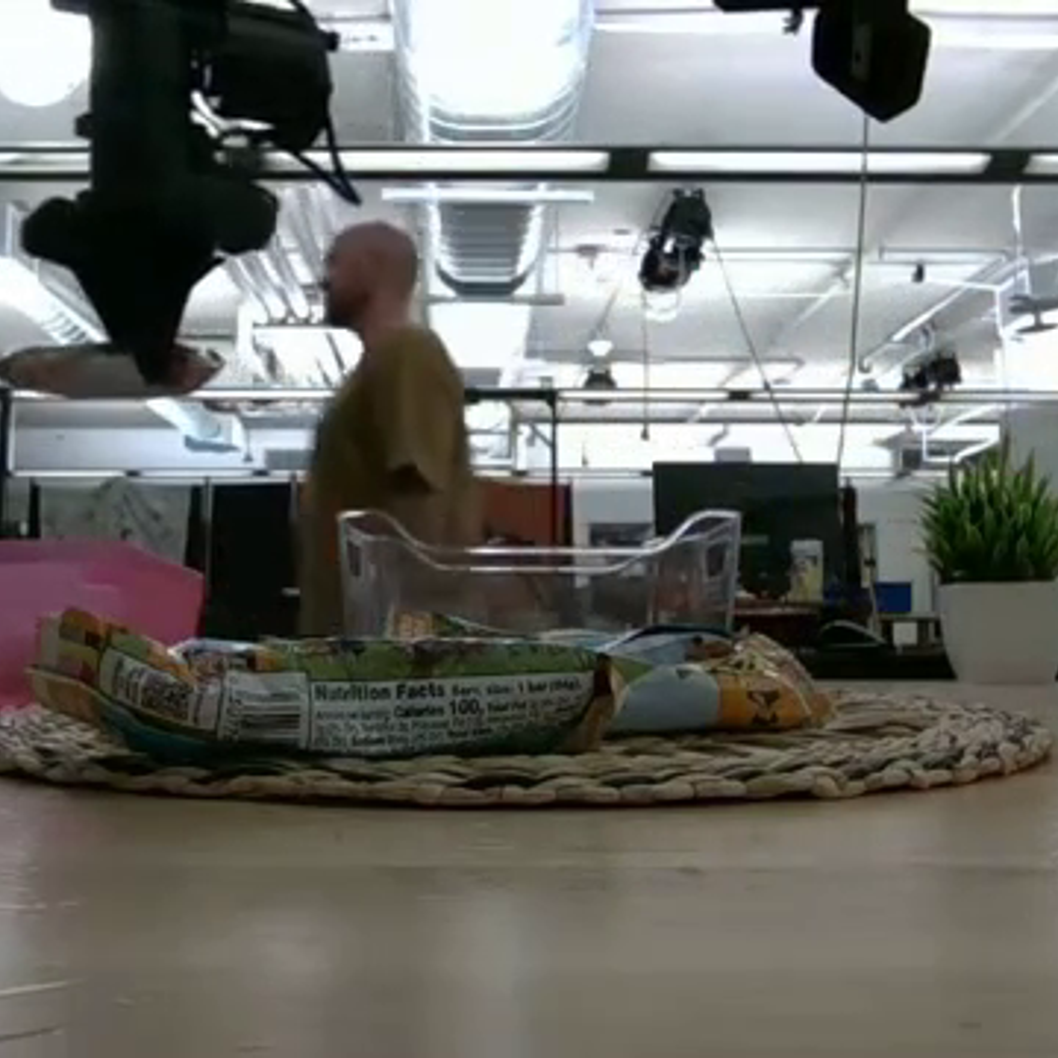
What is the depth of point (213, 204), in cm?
47.9
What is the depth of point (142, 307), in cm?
53.4
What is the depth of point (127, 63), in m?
0.516
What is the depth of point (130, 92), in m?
0.517
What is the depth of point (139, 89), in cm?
51.8
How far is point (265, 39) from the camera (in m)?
0.546
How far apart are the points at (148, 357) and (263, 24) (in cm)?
20.1
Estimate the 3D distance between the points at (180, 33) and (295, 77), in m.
0.066
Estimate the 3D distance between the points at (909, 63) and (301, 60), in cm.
32.5
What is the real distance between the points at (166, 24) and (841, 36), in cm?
35.6
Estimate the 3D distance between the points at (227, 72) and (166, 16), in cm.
4.1
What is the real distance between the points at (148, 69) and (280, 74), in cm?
7.4
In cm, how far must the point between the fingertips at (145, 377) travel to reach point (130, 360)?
1.3
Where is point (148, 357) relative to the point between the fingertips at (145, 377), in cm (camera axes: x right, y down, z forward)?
0.6, -1.0, -1.3
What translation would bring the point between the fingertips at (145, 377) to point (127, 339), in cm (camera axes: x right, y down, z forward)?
-0.9, -2.2, -0.3
